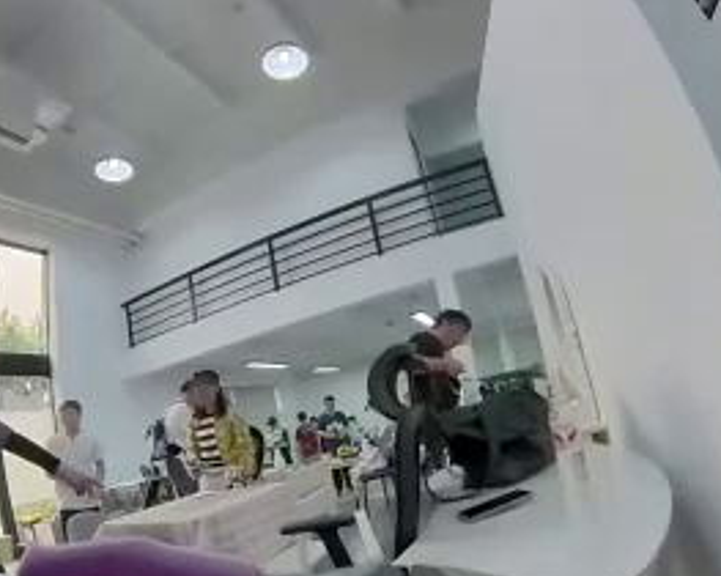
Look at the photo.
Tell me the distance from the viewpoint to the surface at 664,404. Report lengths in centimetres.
~73.3 cm

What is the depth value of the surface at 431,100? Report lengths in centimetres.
~537.3 cm

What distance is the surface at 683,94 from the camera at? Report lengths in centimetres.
~43.2 cm

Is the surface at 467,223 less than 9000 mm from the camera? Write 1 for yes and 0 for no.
1

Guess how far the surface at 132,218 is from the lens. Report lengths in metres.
~6.744 m

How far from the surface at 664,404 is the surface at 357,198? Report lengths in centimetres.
~473.6 cm

